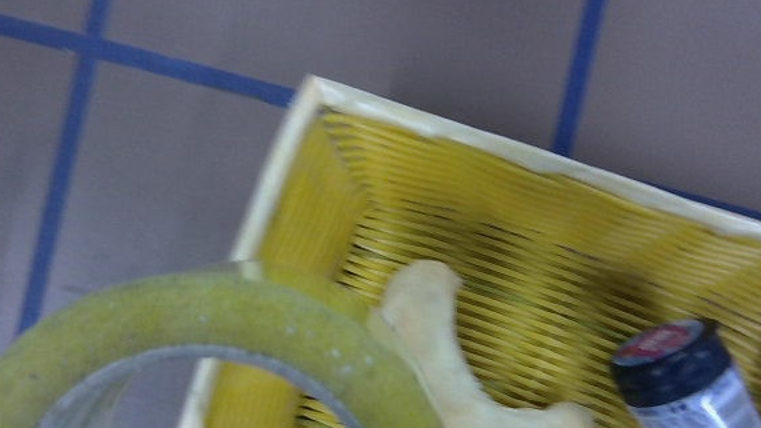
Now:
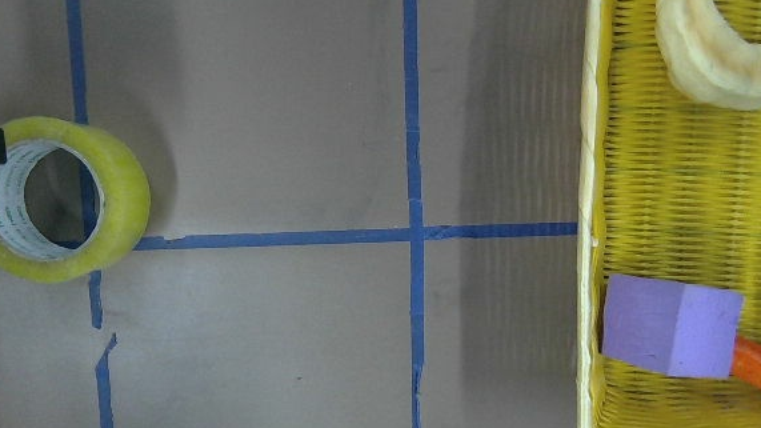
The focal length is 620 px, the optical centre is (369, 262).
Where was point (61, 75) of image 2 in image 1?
out of view
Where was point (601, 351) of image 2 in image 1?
out of view
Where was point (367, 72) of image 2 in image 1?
out of view
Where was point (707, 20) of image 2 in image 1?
[423, 359]
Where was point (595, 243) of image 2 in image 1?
out of view
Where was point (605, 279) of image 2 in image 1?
out of view
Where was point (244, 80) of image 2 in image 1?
out of view
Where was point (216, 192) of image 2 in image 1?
out of view
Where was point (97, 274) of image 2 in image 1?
out of view
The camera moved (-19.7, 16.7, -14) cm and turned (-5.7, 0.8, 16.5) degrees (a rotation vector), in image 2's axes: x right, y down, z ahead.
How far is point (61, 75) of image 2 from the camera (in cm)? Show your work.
Same point in image 1: out of view, so can't triangulate
Depth by eye ≈ 44.7 cm
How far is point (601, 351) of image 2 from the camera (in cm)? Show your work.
Same point in image 1: out of view, so can't triangulate
Depth by eye ≈ 43.7 cm
